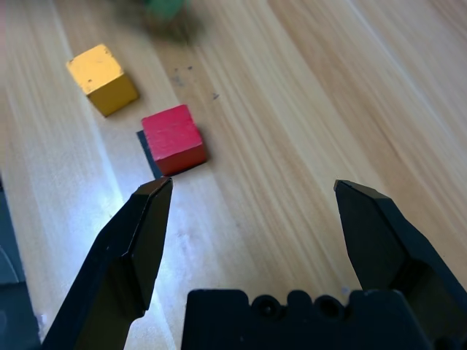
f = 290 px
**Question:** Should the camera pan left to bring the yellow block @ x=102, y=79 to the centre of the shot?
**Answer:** yes

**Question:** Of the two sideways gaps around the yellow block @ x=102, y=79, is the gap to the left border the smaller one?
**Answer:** yes

